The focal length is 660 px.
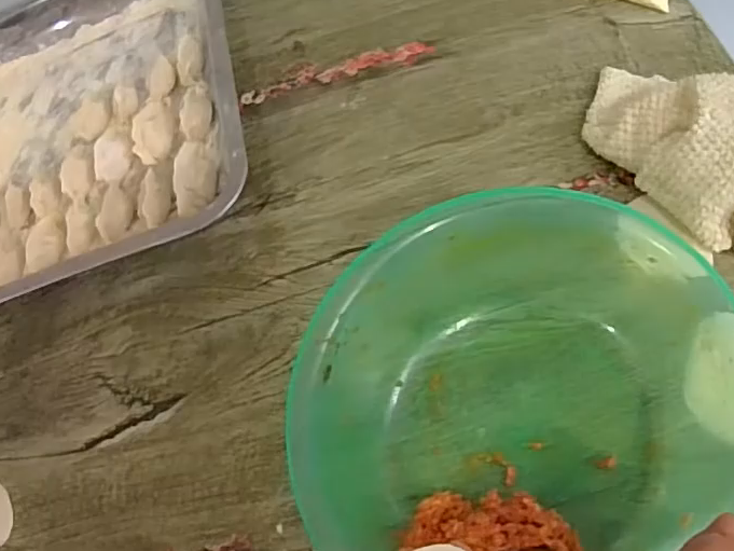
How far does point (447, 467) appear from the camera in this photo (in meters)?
0.36

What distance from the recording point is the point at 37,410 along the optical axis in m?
0.42

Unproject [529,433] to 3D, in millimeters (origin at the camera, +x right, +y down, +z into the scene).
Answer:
(92, 88, 359)

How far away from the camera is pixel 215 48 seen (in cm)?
47.2

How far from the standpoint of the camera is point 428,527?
13.03 inches

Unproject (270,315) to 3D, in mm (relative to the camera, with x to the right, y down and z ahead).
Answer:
(-61, 25, 419)

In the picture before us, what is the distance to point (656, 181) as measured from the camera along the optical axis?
1.257 ft

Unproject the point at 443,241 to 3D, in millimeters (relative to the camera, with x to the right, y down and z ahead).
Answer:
(46, -21, 399)

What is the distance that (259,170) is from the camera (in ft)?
1.54

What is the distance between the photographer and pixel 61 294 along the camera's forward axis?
1.480 ft

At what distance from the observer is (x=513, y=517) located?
0.33 meters

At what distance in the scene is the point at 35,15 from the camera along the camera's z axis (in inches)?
22.19
